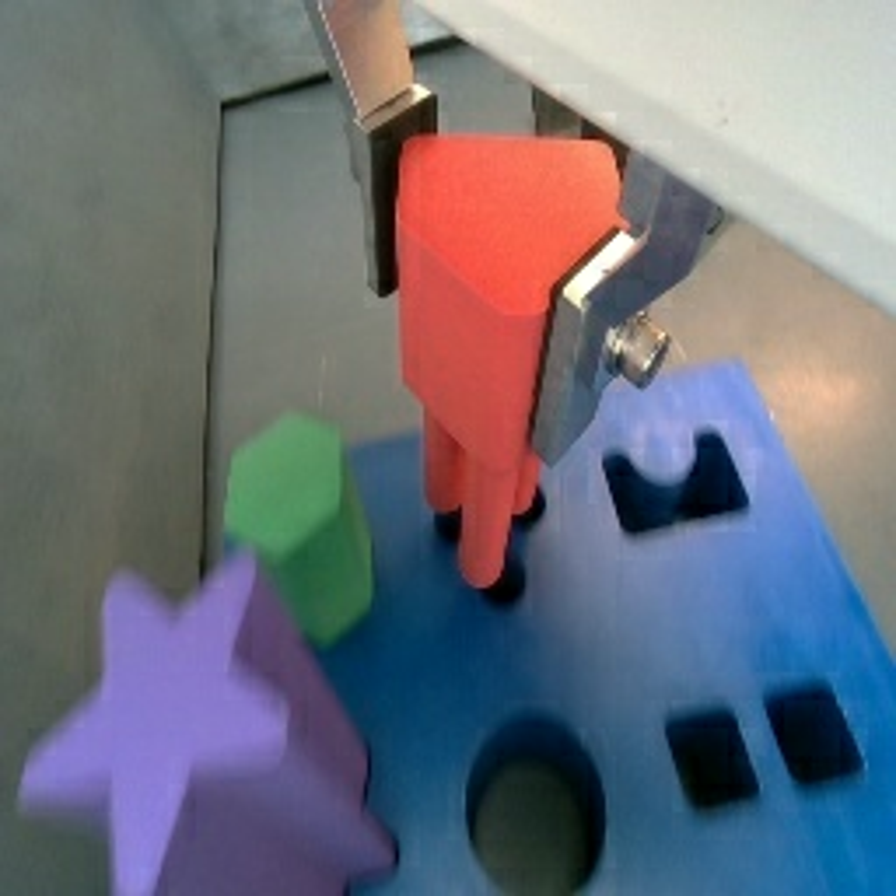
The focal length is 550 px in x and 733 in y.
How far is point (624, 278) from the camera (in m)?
0.101
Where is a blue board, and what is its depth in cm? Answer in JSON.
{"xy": [726, 684], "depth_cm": 17.9}
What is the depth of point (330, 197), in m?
0.417
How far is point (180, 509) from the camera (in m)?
0.277
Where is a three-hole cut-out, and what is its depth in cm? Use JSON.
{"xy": [715, 488], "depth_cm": 23.3}
